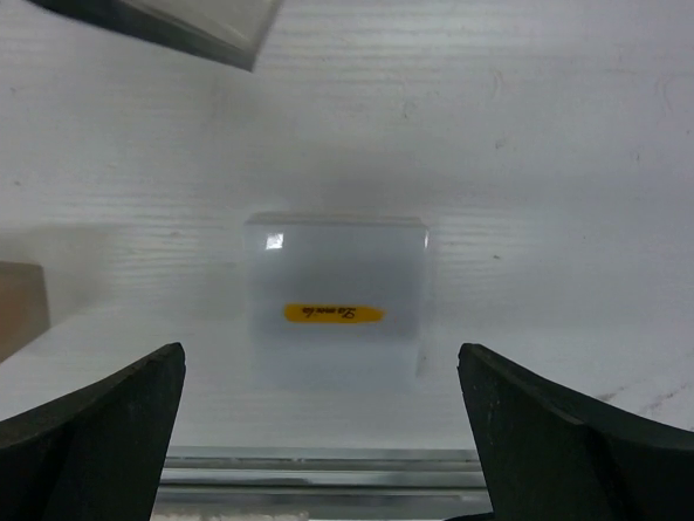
Query: How far to the side of the end effector does the yellow label lie in centimeters?
Result: 1.0 to the left
Query: How far is it, along the gripper's heading, from the fingertips to the yellow label in centimeters? Number only.
Result: 4.4
